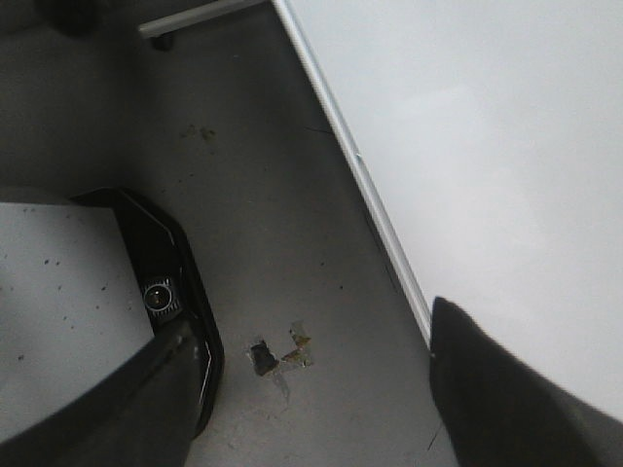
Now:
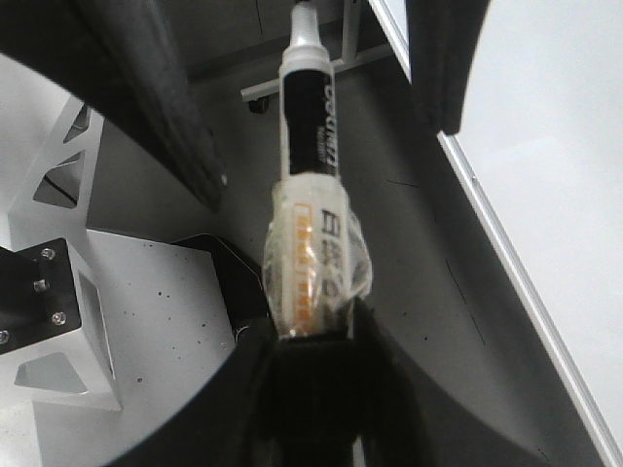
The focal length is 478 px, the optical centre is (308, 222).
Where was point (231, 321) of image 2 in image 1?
[138, 279]
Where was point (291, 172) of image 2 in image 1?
moved
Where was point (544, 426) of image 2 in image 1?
hidden
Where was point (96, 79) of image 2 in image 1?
moved
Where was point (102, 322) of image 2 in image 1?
out of view
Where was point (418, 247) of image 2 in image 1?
[334, 196]
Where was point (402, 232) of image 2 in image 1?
[319, 180]
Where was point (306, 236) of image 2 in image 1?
moved
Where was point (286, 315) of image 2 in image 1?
moved
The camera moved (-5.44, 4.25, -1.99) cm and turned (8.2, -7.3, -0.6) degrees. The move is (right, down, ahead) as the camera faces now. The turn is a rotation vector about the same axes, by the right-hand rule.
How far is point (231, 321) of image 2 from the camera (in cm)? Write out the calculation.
Match in image 1: (138, 279)
Lens distortion: small
Corrected for the turn = (138, 279) rotated by (-8.2, 7.3, 0.6) degrees = (200, 345)
Shift in x = 200 - 231 = -31 px
Pixels from centre = 200 - 308 = -108 px
Depth = (focal length · move right - pixels from centre · move ahead) / shift = (478 · (-5.44) - (-108) · (-1.99)) / (-31) = (-2600.32 - 214.92) / (-31) = -2815.24 / (-31) = 90.8 cm
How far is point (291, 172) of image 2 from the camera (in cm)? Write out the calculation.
Match in image 1: it moved, so can't triangulate
Depth by eye ≈ 12.0 cm
